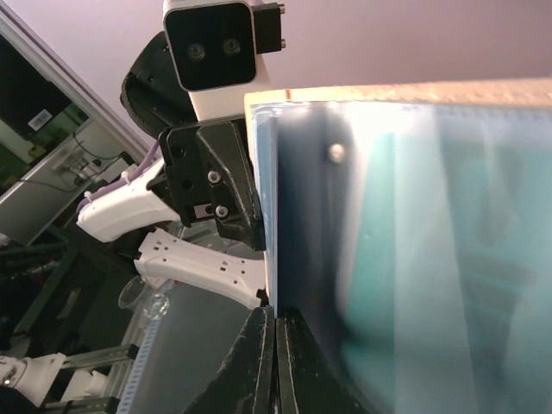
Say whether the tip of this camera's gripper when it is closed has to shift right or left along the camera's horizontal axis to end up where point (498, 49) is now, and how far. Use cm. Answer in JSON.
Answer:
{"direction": "right", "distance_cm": 35.7}

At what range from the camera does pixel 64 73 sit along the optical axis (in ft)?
2.041

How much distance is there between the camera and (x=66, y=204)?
2.791 ft

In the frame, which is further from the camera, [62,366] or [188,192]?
[62,366]

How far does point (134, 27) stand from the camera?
1.857 ft

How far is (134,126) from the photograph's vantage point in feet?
2.320

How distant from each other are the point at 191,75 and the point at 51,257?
12.677ft

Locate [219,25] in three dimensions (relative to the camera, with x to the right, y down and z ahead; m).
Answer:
(-0.026, -0.087, 0.164)

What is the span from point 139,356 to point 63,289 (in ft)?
9.486

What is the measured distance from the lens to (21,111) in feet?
2.279

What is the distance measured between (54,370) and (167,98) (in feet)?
3.120

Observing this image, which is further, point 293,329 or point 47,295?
point 47,295

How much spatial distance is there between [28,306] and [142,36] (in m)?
3.220

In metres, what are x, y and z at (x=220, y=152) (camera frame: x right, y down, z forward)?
(-0.025, -0.025, 0.162)

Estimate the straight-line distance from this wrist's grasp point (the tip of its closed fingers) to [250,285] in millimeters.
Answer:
398

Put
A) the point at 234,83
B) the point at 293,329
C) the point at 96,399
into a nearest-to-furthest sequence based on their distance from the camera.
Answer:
the point at 293,329 < the point at 234,83 < the point at 96,399

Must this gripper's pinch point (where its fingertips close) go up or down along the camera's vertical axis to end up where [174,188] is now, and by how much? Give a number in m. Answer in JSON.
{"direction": "up", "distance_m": 0.044}

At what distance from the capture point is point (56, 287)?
3.071 metres

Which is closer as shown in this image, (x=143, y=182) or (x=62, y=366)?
(x=143, y=182)

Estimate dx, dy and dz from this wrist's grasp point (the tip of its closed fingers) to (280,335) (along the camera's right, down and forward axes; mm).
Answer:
(1, -4, -19)

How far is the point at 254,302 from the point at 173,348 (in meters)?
0.367

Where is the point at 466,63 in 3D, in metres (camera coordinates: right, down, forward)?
(0.316, -0.232, 0.551)

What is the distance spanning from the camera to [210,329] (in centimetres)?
71.2

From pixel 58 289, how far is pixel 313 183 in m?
3.686

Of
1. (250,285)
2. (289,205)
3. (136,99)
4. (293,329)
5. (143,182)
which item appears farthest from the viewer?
(250,285)

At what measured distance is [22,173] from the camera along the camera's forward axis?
0.776m

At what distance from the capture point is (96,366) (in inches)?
32.78
